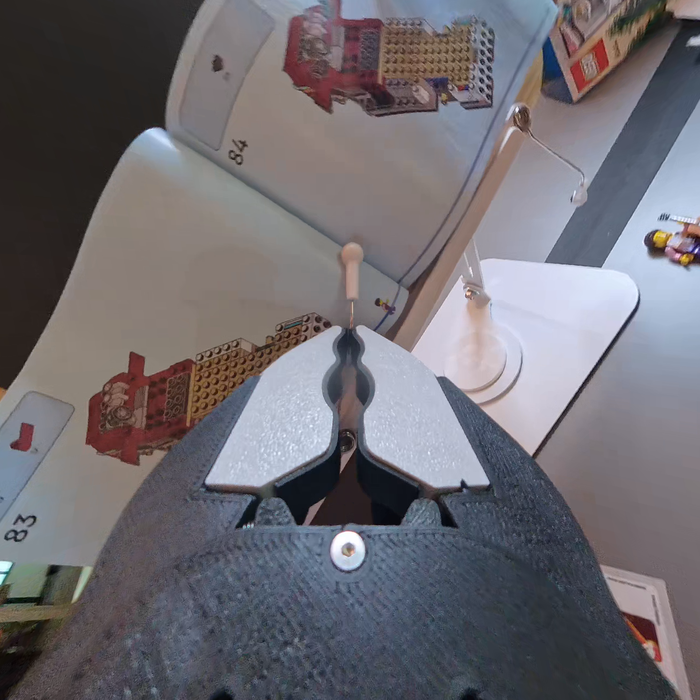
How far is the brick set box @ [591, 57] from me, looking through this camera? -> ~30.8 centimeters.
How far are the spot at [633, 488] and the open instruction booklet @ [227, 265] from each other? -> ~25.8 centimeters.
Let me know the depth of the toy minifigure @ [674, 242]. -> ~20.6 centimeters.
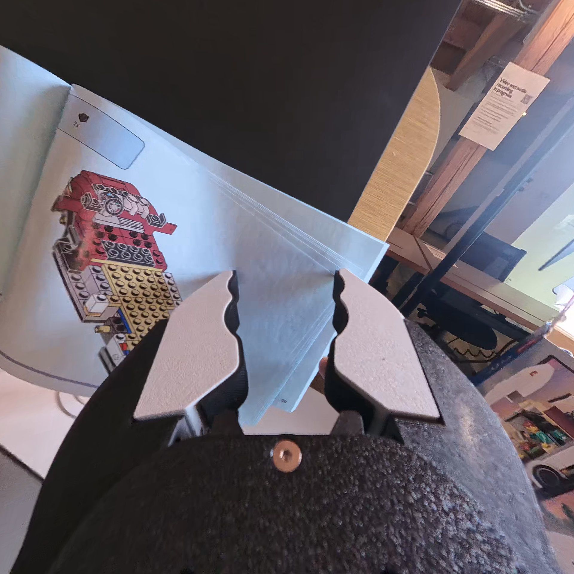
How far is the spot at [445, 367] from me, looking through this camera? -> ~7.3 centimeters.
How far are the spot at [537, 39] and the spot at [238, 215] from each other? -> ~258.0 centimeters.
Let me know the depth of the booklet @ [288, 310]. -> ~13.1 centimeters.
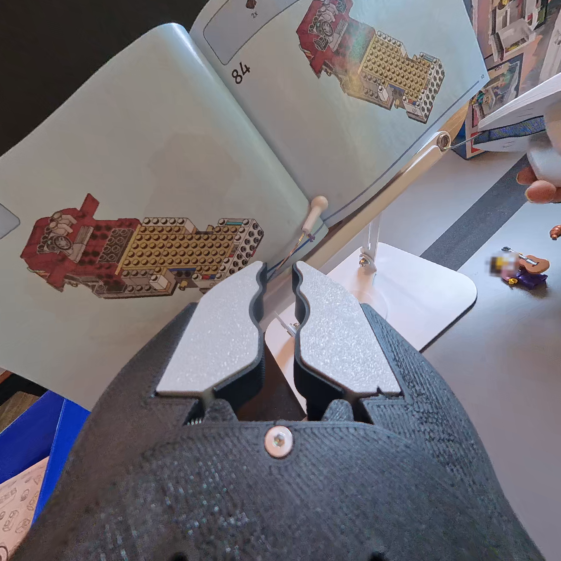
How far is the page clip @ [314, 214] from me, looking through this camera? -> ~14.2 centimeters.
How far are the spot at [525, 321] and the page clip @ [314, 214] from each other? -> ~21.9 centimeters.
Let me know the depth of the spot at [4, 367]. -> ~11.4 centimeters.
